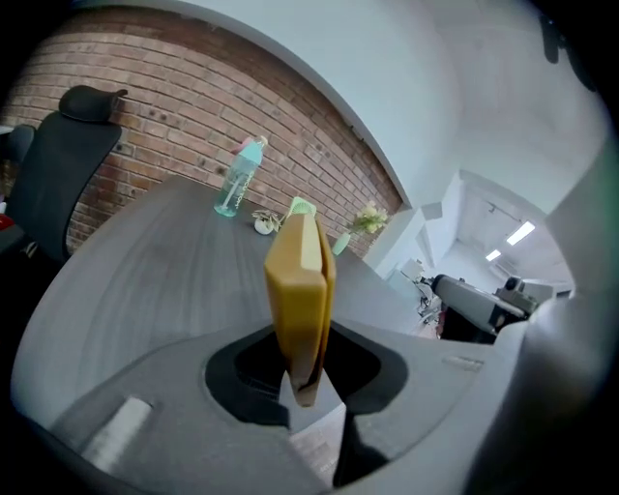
<question>Could you work out the distance between the spot at pixel <247, 131> and the spot at pixel <428, 232>?
1. 250.2 cm
2. 88.0 cm
3. 148.4 cm</question>
<answer>1.</answer>
<question>Nearer to camera: the spot at pixel <191, 218>, or the spot at pixel <343, 257>?
1. the spot at pixel <191, 218>
2. the spot at pixel <343, 257></question>
<answer>1.</answer>
<question>depth of the spot at pixel <428, 232> relative to the spot at pixel <247, 131>, how much more
1. 131.0 cm
2. 259.8 cm</question>
<answer>1.</answer>
<question>What depth would a depth sensor at the camera report for the spot at pixel <369, 298>?
1. 29.7 cm
2. 50.8 cm</question>
<answer>2.</answer>
<question>distance camera the spot at pixel <266, 176>
1. 40.9 cm
2. 24.5 cm
3. 14.7 cm
4. 68.3 cm</question>
<answer>4.</answer>
<question>I'd like the distance from the camera to the spot at pixel <215, 270>.
1. 11.9 cm
2. 23.6 cm
3. 16.8 cm</question>
<answer>2.</answer>
